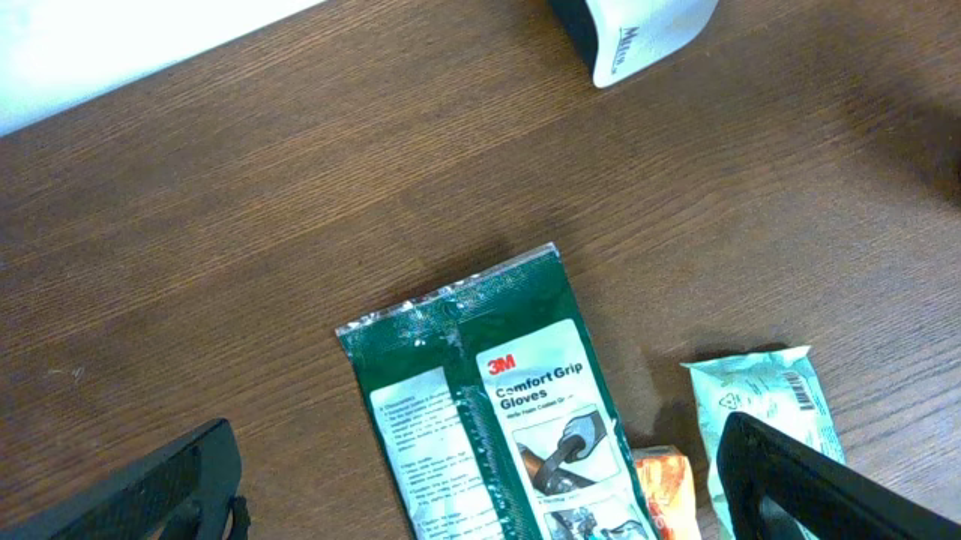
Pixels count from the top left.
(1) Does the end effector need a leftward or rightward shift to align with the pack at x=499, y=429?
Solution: right
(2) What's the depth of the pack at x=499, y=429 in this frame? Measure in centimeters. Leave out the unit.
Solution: 27.2
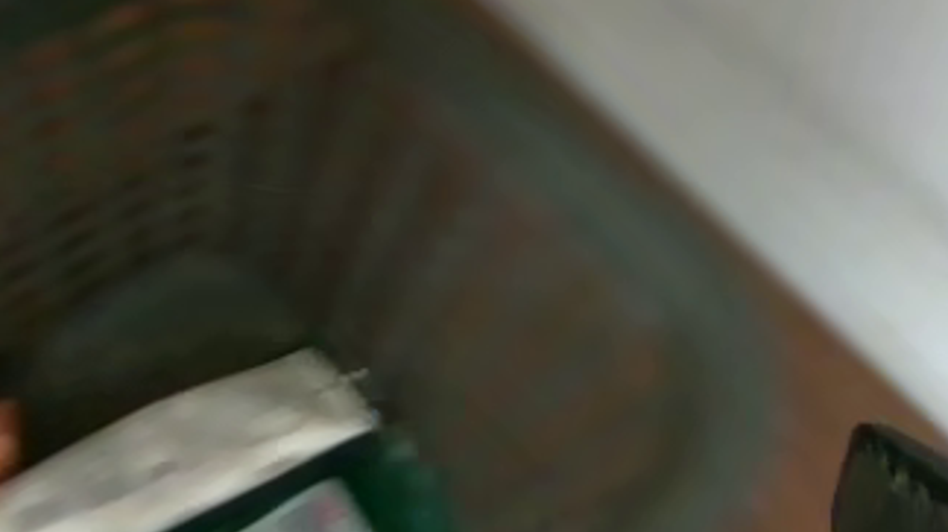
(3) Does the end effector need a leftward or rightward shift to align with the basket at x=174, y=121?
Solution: left
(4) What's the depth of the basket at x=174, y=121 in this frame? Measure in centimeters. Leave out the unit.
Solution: 45.6
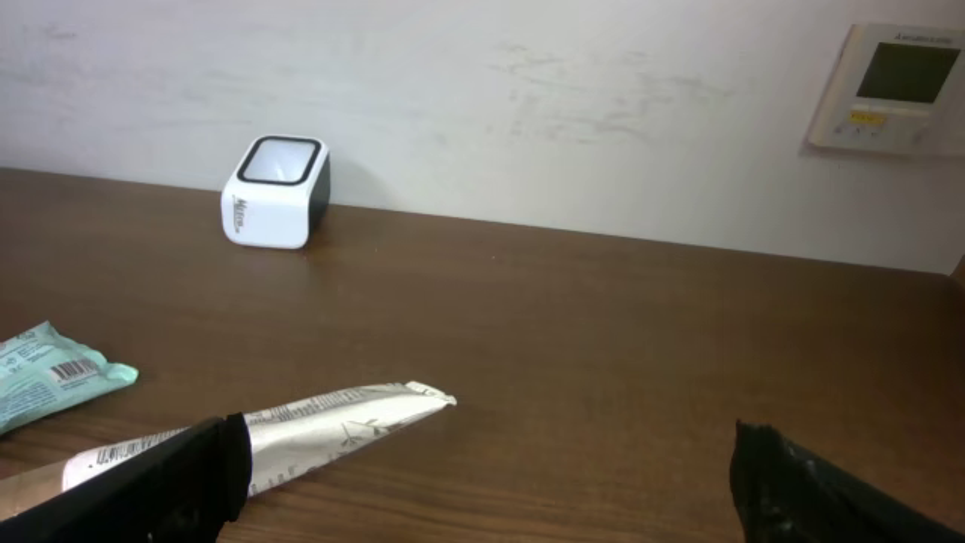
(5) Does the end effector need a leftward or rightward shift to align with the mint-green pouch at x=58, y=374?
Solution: left
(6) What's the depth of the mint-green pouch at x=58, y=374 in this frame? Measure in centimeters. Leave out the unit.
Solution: 30.0
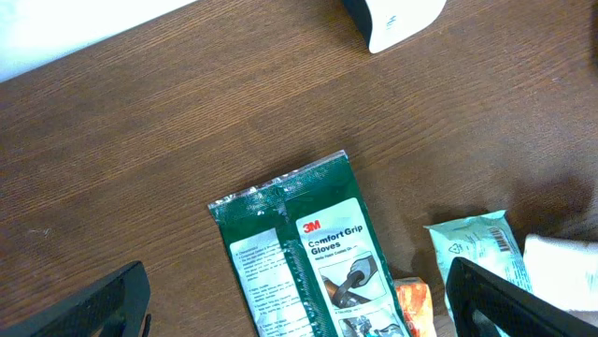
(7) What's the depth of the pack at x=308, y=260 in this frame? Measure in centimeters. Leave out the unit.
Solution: 27.2
